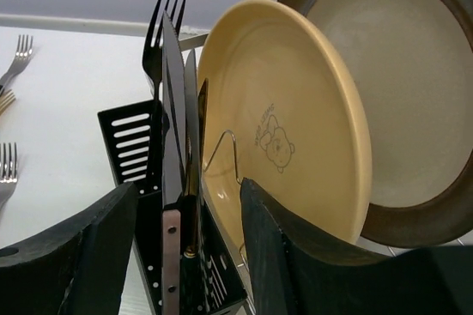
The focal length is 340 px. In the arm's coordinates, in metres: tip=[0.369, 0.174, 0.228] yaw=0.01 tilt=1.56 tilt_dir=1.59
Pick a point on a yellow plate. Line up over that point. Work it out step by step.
Yellow plate: at (282, 91)
Going straight down, the gripper lands at: (197, 265)
Offset right in the image ≈ 0.062 m
Offset up in the image ≈ 0.099 m
Image right, in the arm's axes = (cos(yaw), sin(yaw)) = (cos(0.01), sin(0.01)) = (1.000, 0.010)
Image up, in the arm's axes = (-sin(yaw), cos(yaw)) = (-0.010, 1.000)
Move = offset right × image right + offset up × image up = 0.062 × (1.000, 0.010) + 0.099 × (-0.010, 1.000) = (0.061, 0.100) m
Target = tip + move = (0.369, 0.174) + (0.061, 0.100) = (0.430, 0.274) m
Distance to move = √(0.061² + 0.100²) = 0.117 m
Lined up to begin with (within 0.02 m)? 0.117 ≥ 0.02, so no
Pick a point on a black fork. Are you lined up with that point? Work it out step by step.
Black fork: at (151, 50)
Going straight down, the gripper lands at: (197, 265)
Offset right in the image ≈ -0.031 m
Offset up in the image ≈ 0.127 m
Image right, in the arm's axes = (cos(yaw), sin(yaw)) = (cos(0.01), sin(0.01)) = (1.000, 0.010)
Image up, in the arm's axes = (-sin(yaw), cos(yaw)) = (-0.010, 1.000)
Move = offset right × image right + offset up × image up = -0.031 × (1.000, 0.010) + 0.127 × (-0.010, 1.000) = (-0.032, 0.127) m
Target = tip + move = (0.369, 0.174) + (-0.032, 0.127) = (0.337, 0.301) m
Distance to move = √((-0.032)² + 0.127²) = 0.131 m
Lined up (within 0.02 m)? 0.131 ≥ 0.02, so no
